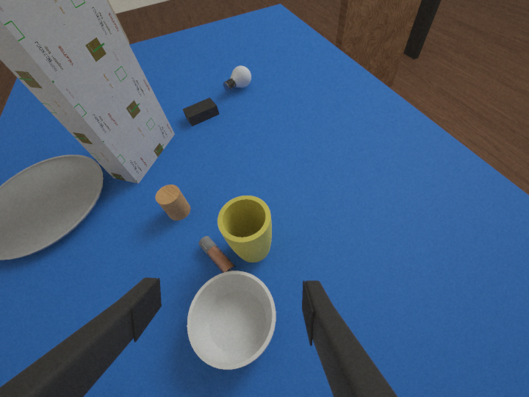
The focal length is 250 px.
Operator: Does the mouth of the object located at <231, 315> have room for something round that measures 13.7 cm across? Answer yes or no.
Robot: no
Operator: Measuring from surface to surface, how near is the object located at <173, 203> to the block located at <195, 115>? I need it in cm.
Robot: 15.3 cm
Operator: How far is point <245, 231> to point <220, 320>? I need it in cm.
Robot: 9.3 cm
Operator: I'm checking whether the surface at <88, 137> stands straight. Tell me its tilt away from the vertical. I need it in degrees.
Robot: 0 degrees
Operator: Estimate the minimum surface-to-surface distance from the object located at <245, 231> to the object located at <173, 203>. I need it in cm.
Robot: 7.4 cm
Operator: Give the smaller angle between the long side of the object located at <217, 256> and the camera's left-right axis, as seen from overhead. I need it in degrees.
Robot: 47 degrees
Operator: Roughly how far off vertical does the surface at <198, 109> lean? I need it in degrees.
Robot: 88 degrees
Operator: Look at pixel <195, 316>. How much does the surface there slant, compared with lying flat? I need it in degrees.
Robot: 83 degrees
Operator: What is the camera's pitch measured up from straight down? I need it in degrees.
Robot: 35 degrees
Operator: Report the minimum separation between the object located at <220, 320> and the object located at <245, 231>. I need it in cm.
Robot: 1.6 cm
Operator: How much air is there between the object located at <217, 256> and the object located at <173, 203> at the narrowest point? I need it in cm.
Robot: 4.8 cm
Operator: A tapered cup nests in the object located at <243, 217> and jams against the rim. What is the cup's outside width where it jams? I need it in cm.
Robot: 4.0 cm
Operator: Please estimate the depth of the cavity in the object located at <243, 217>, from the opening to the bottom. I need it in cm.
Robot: 6.0 cm
